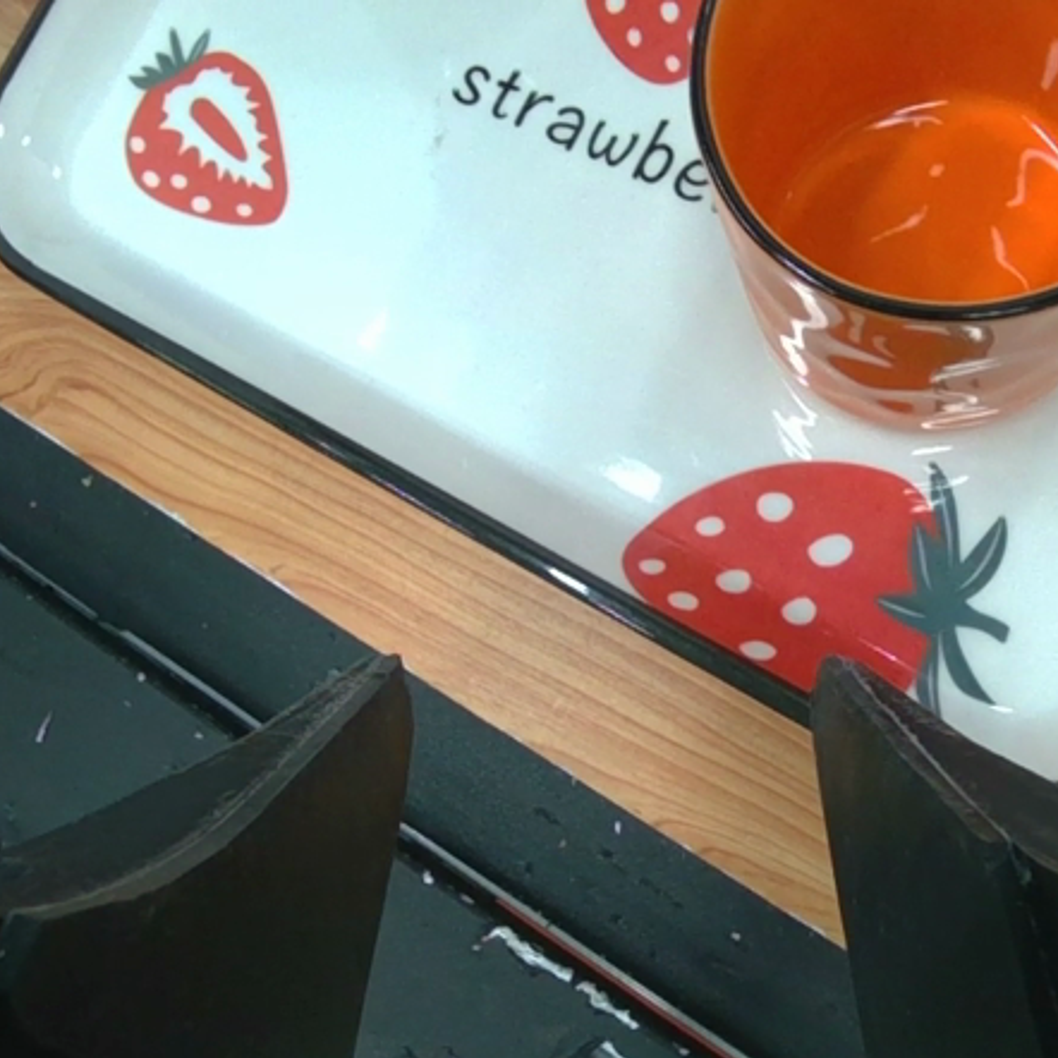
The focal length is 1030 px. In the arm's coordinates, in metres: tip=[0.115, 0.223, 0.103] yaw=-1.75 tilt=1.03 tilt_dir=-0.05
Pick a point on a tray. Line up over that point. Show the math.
Tray: pixel (379, 216)
Spot straight below the gripper: (704, 697)
Error right in the image ≈ -0.084 m
Error up in the image ≈ 0.129 m
Image right, in the arm's axes = (cos(yaw), sin(yaw)) = (cos(-1.75), sin(-1.75)) = (-0.178, -0.984)
Image up, in the arm's axes = (-sin(yaw), cos(yaw)) = (0.984, -0.178)
Move = error right · image right + error up · image up = -0.084 · (-0.178, -0.984) + 0.129 · (0.984, -0.178) = (0.142, 0.060) m
Goal = tip + move = (0.115, 0.223) + (0.142, 0.060) = (0.257, 0.283) m
Distance to move = √(0.142² + 0.060²) = 0.154 m
Lined up already (within 0.02 m)? 0.154 ≥ 0.02, so no
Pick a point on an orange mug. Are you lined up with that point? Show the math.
Orange mug: pixel (968, 149)
Spot straight below the gripper: (704, 697)
Error right in the image ≈ 0.065 m
Error up in the image ≈ 0.124 m
Image right, in the arm's axes = (cos(yaw), sin(yaw)) = (cos(-1.75), sin(-1.75)) = (-0.178, -0.984)
Image up, in the arm's axes = (-sin(yaw), cos(yaw)) = (0.984, -0.178)
Move = error right · image right + error up · image up = 0.065 · (-0.178, -0.984) + 0.124 · (0.984, -0.178) = (0.110, -0.086) m
Goal = tip + move = (0.115, 0.223) + (0.110, -0.086) = (0.225, 0.137) m
Distance to move = √(0.110² + (-0.086)²) = 0.140 m
Lined up (within 0.02 m)? 0.140 ≥ 0.02, so no
